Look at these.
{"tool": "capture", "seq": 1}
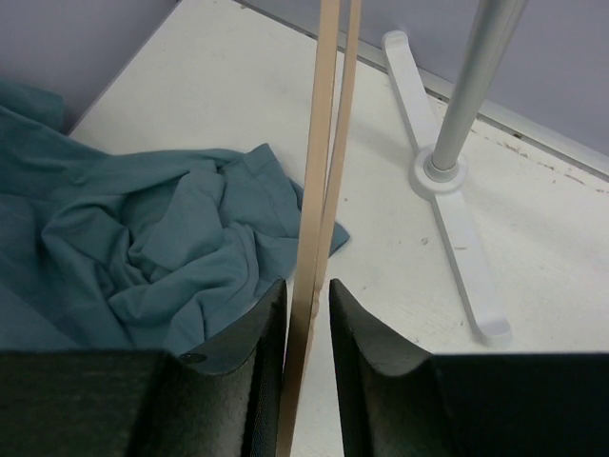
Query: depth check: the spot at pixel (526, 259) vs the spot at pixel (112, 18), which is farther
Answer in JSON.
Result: {"result": "spot at pixel (112, 18)"}
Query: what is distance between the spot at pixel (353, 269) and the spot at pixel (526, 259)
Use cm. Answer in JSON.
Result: {"result_cm": 18.2}
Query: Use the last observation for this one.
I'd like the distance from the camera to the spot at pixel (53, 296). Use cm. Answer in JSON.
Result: {"result_cm": 36.0}
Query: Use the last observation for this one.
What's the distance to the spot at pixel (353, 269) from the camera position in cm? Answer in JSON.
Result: {"result_cm": 41.0}
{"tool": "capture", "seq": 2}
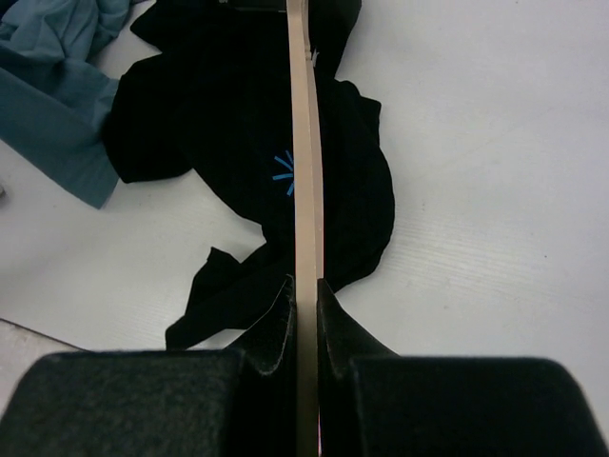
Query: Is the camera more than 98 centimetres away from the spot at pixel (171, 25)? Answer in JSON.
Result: {"result": false}
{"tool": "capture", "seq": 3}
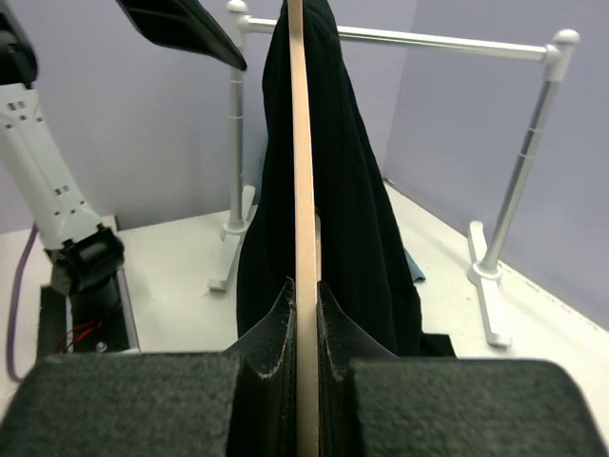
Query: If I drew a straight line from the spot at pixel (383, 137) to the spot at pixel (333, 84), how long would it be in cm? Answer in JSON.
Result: {"result_cm": 90.9}
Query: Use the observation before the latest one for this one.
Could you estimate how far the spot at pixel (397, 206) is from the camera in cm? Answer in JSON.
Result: {"result_cm": 37.8}
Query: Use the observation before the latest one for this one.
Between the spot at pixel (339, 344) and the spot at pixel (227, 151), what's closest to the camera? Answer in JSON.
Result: {"result": "spot at pixel (339, 344)"}
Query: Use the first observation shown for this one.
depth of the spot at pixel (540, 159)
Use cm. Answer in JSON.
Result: {"result_cm": 41.6}
